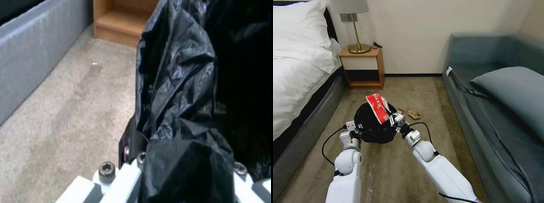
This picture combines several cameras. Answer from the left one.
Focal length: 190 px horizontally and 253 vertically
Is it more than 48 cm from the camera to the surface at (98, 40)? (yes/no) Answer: Yes
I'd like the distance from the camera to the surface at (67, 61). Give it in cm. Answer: 81.0 cm
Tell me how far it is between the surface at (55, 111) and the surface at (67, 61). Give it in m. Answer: 0.247 m
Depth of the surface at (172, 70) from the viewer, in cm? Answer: 13.7 cm
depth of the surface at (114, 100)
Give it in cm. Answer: 68.8 cm
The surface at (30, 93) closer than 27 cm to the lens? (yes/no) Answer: No
